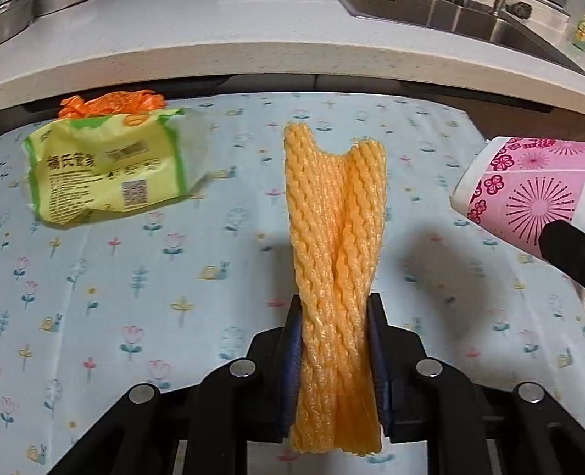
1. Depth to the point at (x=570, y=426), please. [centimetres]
5 cm.
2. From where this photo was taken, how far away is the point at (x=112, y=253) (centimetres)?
About 24 cm from the camera.
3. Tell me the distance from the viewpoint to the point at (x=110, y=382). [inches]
Roughly 7 in.
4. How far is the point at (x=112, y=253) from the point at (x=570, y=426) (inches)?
Straight line: 11 in.
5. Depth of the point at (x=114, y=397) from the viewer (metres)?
About 0.17 m.
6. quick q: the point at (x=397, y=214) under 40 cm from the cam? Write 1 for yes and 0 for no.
1
